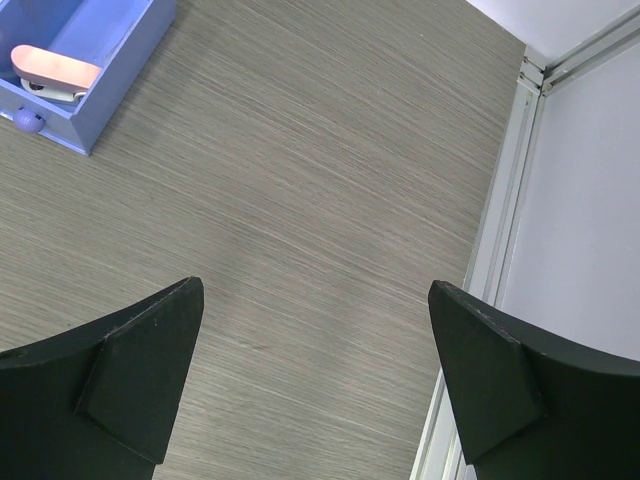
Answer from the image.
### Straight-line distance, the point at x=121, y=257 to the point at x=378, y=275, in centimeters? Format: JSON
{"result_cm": 24.5}

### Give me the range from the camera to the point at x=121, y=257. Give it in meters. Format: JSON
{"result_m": 0.331}

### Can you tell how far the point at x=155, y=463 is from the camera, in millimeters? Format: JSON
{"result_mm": 109}

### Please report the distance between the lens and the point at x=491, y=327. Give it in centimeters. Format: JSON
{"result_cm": 9.5}

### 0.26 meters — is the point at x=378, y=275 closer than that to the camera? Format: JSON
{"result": false}

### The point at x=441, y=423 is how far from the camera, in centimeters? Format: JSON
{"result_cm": 41.0}

